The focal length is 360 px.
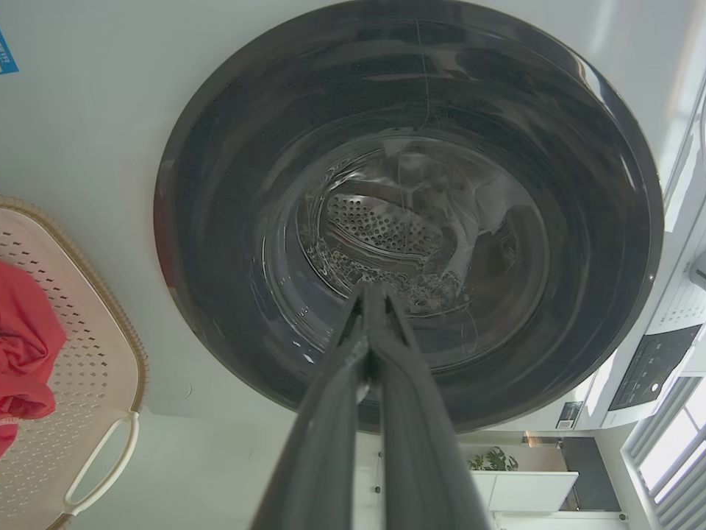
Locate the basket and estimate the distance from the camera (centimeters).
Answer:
(93, 353), 42.8 centimeters

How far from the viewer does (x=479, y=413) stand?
1.455 feet

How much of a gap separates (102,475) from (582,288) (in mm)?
627

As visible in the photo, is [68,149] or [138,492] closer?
[68,149]

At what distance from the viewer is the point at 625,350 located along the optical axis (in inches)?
16.75

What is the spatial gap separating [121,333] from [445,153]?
0.40 m

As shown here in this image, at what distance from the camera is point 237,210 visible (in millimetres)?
356

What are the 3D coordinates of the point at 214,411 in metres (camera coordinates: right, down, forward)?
(-0.229, 0.244, 0.588)

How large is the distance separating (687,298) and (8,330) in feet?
2.34

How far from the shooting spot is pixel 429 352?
44.9cm

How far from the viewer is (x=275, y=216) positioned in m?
0.37

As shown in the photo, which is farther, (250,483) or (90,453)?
(250,483)

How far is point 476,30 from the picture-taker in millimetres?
247

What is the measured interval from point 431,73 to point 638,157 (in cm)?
17.0

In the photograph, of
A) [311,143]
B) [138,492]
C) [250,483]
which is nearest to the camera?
[311,143]

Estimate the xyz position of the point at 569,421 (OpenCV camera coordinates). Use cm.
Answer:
(32.1, 23.2, 50.1)

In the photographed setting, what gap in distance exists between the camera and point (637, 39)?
0.25m

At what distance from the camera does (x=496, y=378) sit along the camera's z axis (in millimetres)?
419
